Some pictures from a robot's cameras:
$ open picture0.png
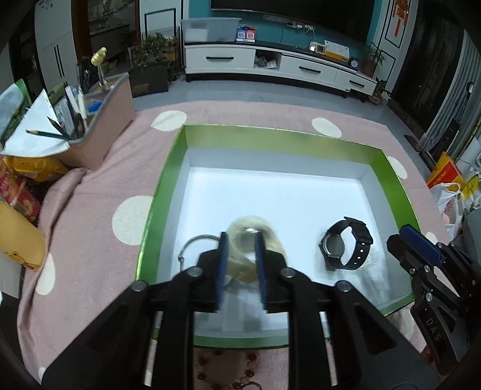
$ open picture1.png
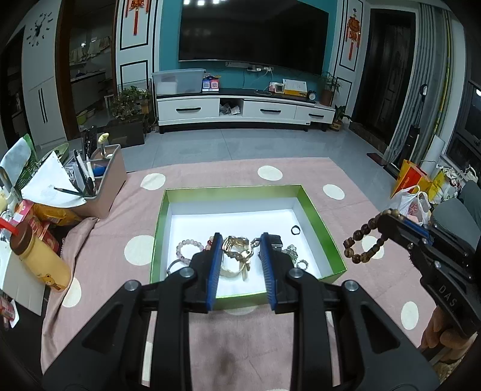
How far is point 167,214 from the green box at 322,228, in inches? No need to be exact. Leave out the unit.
11
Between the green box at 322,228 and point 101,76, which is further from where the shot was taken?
point 101,76
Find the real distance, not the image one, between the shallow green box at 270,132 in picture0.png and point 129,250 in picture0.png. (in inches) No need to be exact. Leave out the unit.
8
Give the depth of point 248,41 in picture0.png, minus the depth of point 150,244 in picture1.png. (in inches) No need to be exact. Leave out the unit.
36
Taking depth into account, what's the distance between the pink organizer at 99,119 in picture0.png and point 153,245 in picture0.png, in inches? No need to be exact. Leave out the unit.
9
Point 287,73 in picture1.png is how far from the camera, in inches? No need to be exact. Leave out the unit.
72
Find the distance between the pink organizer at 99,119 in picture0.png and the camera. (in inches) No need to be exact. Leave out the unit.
8
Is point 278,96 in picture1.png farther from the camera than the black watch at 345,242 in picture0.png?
Yes
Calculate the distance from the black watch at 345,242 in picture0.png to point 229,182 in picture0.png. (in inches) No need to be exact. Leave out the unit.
7
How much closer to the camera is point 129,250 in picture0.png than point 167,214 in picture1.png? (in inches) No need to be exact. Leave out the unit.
6
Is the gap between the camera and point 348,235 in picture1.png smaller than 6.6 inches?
No
